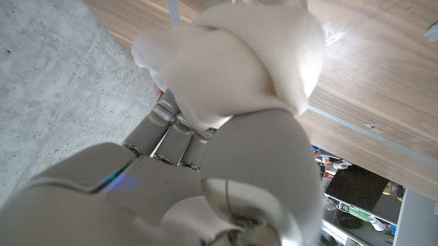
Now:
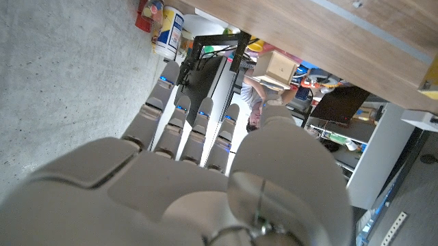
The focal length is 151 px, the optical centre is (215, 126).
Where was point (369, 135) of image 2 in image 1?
[396, 214]
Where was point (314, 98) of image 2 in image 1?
[326, 171]
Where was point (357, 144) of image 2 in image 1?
[384, 224]
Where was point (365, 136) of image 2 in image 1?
[391, 215]
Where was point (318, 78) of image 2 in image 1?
[330, 158]
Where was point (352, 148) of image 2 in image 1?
[378, 228]
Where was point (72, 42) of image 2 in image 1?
[100, 124]
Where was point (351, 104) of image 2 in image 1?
[372, 185]
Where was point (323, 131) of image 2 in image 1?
[340, 202]
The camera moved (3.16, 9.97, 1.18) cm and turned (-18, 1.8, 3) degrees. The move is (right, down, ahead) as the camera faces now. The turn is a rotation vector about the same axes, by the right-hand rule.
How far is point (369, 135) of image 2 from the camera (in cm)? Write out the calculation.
Same point in image 1: (396, 214)
Lens distortion: small, but non-square pixels can throw off triangulation
Depth by eye ~ 165.1 cm
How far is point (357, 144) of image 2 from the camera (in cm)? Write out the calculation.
Same point in image 1: (384, 224)
Lens distortion: small, but non-square pixels can throw off triangulation
Depth by eye ~ 173.8 cm
